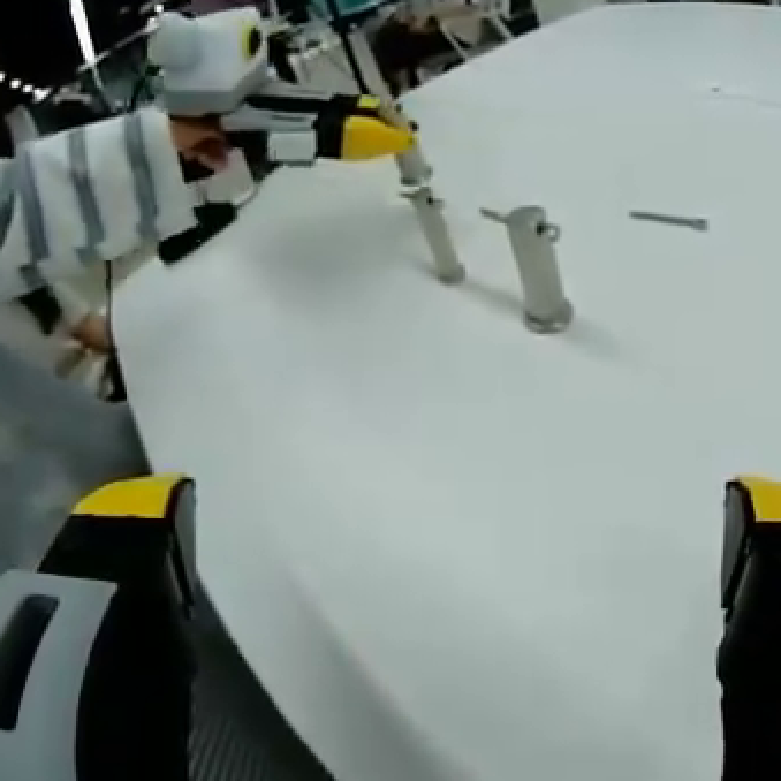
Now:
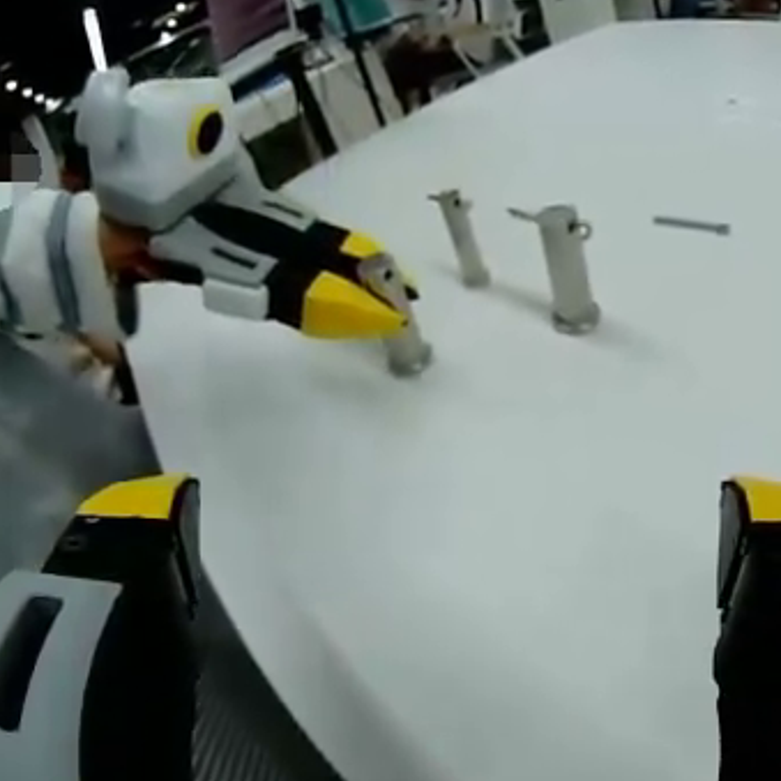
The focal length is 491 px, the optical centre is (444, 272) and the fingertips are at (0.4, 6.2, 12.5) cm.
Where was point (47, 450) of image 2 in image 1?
[41, 448]
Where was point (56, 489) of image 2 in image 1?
[51, 488]
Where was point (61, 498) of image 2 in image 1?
[56, 497]
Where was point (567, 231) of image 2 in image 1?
[536, 233]
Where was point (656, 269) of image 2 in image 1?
[633, 265]
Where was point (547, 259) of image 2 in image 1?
[516, 259]
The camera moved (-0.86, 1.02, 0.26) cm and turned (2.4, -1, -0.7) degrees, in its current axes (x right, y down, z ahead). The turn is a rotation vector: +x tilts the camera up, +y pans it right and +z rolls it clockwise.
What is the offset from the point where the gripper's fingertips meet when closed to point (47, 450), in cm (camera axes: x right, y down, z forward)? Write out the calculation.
Match in image 1: (41, 448)
Lens distortion: too large to triangulate
Estimated depth ≈ 20.6 cm
Right of the camera ≈ -23.7 cm
Down from the camera ≈ 10.6 cm
From the fingertips = (right, down, depth) − fingertips = (-23.7, 10.6, 20.6) − (0.4, 6.2, 12.5) = (-24.1, 4.4, 8.1) cm
Between the fingers? no
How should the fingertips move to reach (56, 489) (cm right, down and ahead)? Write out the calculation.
Match in image 1: (51, 488)
Lens distortion: too large to triangulate
Estimated depth ≈ 18.9 cm
Right of the camera ≈ -21.7 cm
Down from the camera ≈ 12.2 cm
From the fingertips = (right, down, depth) − fingertips = (-21.7, 12.2, 18.9) − (0.4, 6.2, 12.5) = (-22.1, 6.0, 6.4) cm
Between the fingers? no
